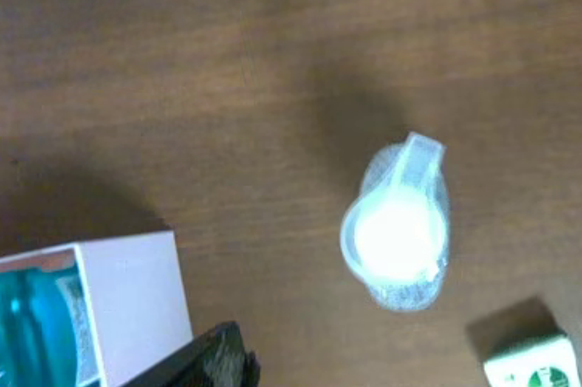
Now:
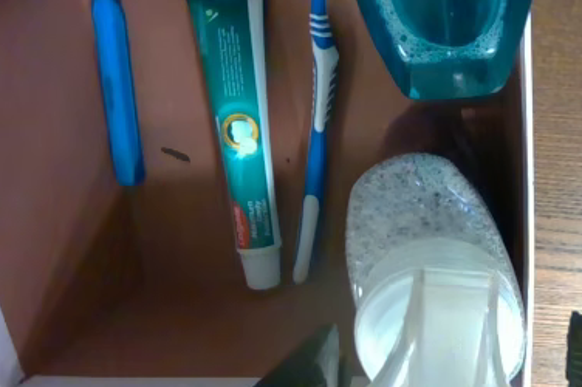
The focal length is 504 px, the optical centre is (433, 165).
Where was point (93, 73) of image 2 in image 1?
out of view
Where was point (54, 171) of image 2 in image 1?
out of view
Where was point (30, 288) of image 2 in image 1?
out of view
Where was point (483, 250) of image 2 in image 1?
out of view
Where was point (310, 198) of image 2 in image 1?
out of view
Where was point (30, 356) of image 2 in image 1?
out of view
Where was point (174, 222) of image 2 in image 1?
out of view
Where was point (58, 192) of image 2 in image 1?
out of view
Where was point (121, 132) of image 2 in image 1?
out of view
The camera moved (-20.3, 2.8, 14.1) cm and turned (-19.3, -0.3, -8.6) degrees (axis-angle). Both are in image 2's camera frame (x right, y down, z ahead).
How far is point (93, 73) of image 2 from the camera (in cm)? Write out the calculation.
In image 1: out of view, so can't triangulate
Depth by eye ≈ 23.0 cm
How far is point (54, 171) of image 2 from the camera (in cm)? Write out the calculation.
In image 1: out of view, so can't triangulate
Depth by eye ≈ 20.8 cm
